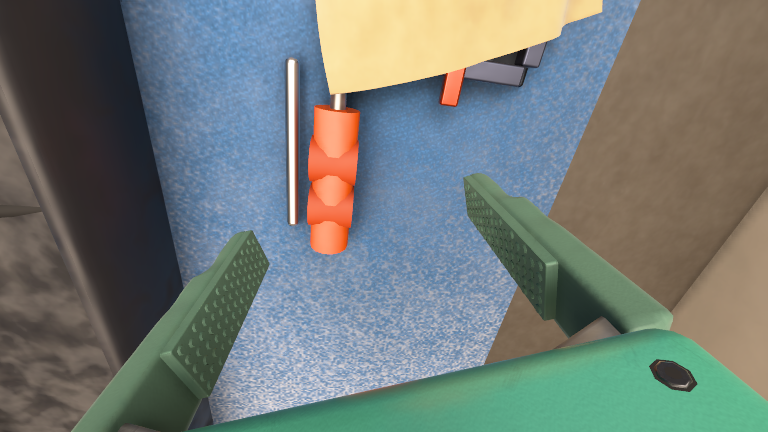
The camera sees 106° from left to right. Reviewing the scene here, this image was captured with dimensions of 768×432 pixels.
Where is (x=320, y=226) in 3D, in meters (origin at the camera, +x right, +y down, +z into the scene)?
(-0.054, 0.009, 0.246)

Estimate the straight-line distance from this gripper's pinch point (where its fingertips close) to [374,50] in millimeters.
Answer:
126

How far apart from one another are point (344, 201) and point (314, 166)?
37 mm

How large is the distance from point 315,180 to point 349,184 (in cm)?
2.7

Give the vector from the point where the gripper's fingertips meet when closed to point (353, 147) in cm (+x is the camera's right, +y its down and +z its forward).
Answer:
(-1.2, -5.6, 7.7)

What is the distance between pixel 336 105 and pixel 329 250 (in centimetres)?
11.9

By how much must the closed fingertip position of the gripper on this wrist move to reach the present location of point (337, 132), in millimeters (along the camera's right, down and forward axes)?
(-22, -64, 65)

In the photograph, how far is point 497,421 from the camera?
3.7 centimetres

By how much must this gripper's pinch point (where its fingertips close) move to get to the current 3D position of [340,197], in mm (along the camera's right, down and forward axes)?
(-24, -18, 90)

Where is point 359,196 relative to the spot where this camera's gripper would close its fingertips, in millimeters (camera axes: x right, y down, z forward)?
(-12, -21, 125)

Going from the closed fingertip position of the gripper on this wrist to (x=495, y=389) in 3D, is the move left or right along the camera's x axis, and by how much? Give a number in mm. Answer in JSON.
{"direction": "right", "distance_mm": 27}

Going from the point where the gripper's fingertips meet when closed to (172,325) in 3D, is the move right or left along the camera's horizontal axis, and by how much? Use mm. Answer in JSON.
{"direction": "left", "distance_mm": 54}

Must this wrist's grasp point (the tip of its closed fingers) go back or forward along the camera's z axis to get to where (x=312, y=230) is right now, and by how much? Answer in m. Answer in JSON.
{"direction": "forward", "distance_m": 0.109}

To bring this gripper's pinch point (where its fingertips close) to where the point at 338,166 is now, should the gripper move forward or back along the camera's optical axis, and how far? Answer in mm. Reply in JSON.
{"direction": "forward", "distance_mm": 75}

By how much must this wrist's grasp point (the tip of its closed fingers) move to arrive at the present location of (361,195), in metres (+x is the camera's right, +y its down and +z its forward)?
(-0.010, -0.022, 0.125)

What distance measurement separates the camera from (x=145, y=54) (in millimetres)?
209

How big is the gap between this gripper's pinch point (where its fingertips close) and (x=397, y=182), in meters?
0.128

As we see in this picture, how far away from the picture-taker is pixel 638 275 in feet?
4.355

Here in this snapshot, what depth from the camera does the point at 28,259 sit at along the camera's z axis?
25.3 centimetres

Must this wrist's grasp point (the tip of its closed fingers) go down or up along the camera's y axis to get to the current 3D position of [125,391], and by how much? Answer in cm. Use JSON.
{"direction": "down", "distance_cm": 4.0}
